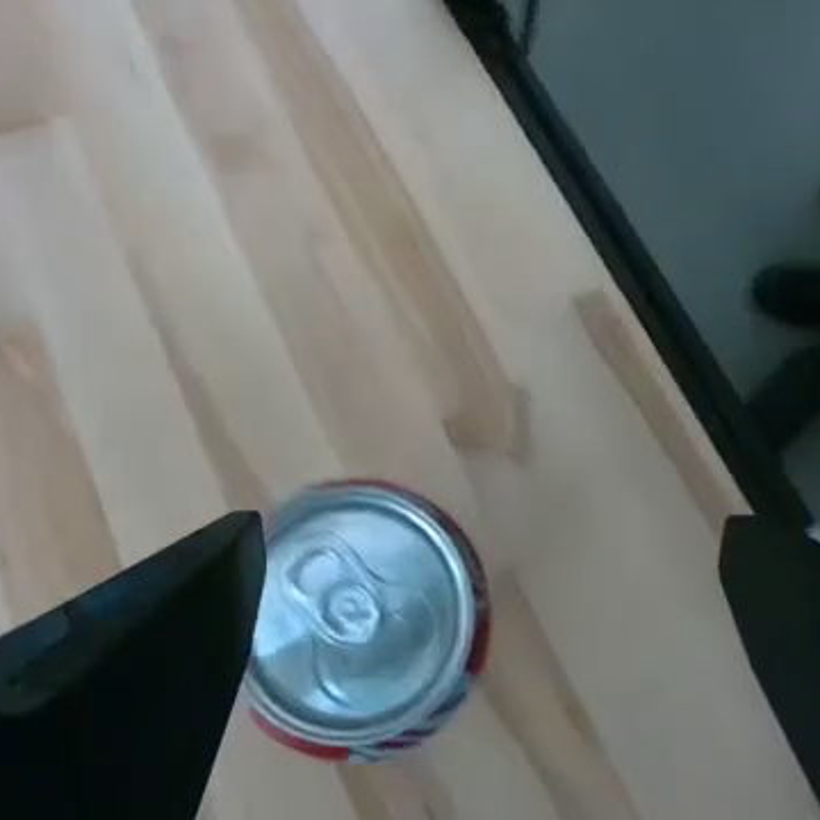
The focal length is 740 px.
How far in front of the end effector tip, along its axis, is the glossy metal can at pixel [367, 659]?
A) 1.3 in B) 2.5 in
A
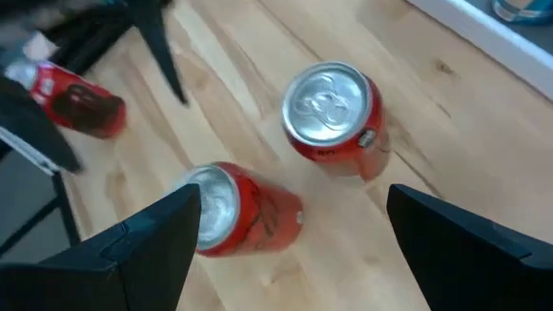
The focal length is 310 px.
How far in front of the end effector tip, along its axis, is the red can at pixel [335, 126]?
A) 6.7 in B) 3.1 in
B
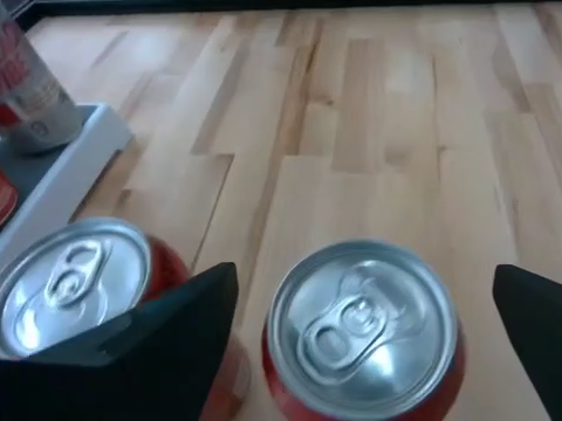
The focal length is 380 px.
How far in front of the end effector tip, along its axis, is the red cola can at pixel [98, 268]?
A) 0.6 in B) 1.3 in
A
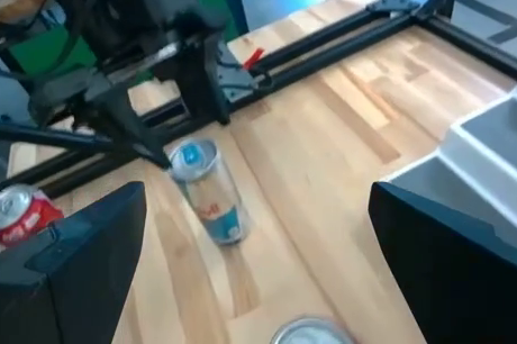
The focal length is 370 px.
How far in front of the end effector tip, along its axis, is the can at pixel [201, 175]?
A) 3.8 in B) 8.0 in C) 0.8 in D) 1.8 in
B
